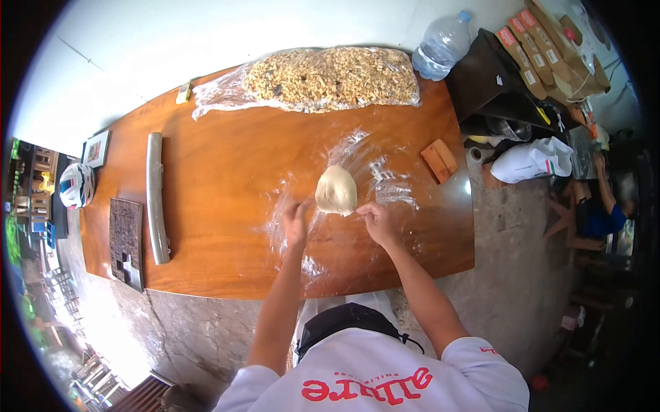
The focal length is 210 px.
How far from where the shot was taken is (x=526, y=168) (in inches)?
38.41

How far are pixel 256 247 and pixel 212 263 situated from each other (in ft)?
0.61

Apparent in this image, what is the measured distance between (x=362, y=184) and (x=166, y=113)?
89.0 centimetres

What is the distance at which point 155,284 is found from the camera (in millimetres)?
617

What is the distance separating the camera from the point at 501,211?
1.42 m

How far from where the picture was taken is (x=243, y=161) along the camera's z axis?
66.7 cm

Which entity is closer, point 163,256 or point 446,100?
point 163,256

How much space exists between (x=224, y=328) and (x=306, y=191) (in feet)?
5.05

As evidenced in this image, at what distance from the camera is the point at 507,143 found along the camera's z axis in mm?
1206

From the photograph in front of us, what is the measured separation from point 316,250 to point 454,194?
20.71 inches

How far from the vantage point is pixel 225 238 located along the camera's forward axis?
2.136ft

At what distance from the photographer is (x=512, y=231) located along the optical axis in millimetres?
1426

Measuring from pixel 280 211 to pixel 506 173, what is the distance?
1765 millimetres

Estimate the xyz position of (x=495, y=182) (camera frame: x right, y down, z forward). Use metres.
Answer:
(1.411, -0.185, 1.390)

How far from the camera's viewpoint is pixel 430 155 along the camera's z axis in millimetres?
654

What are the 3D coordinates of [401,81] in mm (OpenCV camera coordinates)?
(259, -445, 641)

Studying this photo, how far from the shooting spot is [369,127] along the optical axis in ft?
2.20

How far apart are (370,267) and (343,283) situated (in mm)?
100

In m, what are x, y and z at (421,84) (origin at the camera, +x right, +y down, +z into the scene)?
(0.360, -0.467, 0.670)
